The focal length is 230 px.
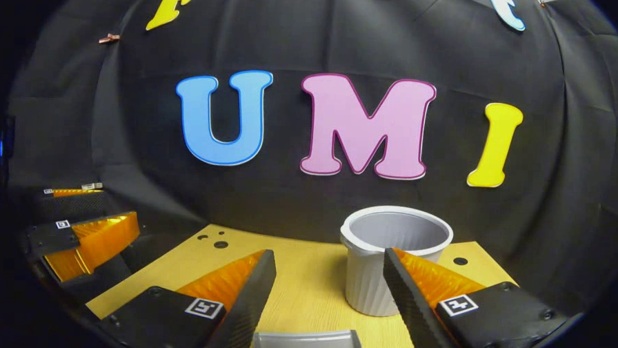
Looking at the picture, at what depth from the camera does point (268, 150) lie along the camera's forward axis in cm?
49.6

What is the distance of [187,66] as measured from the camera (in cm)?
43.4

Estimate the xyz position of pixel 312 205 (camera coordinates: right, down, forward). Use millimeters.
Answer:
(9, 88, 536)

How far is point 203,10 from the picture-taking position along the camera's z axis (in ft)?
1.218

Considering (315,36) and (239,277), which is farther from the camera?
(315,36)

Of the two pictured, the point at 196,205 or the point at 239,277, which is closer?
the point at 239,277

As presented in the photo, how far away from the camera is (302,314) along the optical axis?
33.0cm

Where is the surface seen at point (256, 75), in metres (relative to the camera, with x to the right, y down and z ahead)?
(-0.117, -0.240, 0.427)

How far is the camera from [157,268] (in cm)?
38.3

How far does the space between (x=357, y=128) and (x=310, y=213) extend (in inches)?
10.32

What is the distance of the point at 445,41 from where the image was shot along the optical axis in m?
0.335

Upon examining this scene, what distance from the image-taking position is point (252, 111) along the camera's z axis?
1.506 ft

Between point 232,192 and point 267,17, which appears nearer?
point 267,17

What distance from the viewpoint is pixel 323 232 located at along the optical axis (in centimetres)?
56.3

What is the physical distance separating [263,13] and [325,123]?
1.113ft

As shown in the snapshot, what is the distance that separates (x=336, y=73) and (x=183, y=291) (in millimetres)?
458

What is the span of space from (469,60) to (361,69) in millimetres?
269

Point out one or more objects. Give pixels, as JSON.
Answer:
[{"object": "white ribbed plastic garbage bin", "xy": [376, 264]}]
